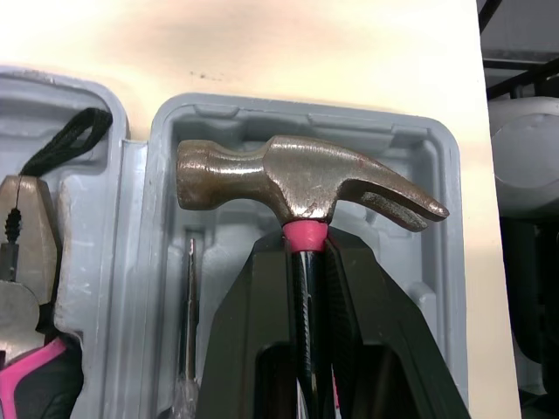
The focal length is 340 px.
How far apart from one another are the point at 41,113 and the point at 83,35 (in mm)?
49

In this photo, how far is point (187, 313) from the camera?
123 mm

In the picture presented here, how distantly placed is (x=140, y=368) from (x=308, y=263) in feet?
0.24

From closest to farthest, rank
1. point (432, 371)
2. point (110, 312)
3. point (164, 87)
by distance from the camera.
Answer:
point (432, 371) < point (110, 312) < point (164, 87)

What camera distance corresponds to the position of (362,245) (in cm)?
8.2

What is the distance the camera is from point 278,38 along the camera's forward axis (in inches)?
6.43

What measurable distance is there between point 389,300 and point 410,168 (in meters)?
0.10

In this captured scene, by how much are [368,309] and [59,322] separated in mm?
103

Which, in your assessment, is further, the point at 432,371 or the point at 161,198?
the point at 161,198

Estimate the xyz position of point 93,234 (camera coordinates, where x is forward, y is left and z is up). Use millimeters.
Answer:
(117, 64, -9)

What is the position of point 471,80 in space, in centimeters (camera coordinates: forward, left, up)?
(17.4, -9.8, 6.6)

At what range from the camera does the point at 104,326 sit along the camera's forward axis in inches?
4.52

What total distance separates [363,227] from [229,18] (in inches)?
4.52

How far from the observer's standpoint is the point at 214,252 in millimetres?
127

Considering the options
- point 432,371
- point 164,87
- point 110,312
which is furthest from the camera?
point 164,87

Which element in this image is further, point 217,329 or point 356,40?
point 356,40

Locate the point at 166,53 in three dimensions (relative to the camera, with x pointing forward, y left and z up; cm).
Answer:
(15.5, 5.1, 7.0)

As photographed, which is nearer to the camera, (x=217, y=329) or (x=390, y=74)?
(x=217, y=329)

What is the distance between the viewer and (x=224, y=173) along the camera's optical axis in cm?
9.2

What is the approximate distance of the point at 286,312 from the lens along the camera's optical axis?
2.46 inches

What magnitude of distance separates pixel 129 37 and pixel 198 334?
0.13 meters

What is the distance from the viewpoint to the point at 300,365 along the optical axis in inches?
2.98

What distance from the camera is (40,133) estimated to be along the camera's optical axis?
0.13 m
